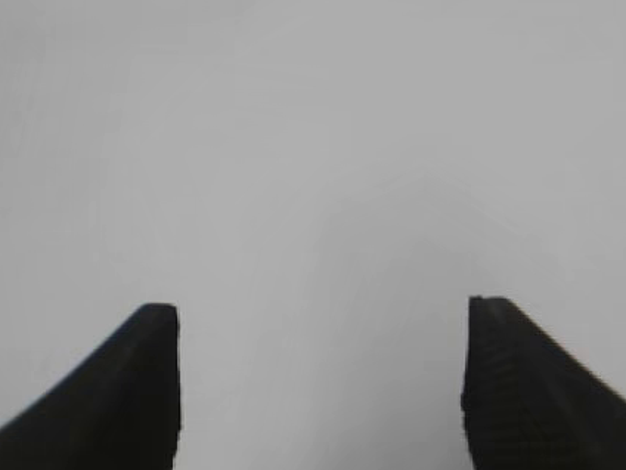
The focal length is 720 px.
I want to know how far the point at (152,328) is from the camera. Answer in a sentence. I'd estimate 106 mm.
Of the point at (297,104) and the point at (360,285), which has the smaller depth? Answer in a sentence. The point at (360,285) is nearer the lens.
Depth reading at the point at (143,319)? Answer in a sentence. The camera is 110 mm from the point at (143,319).
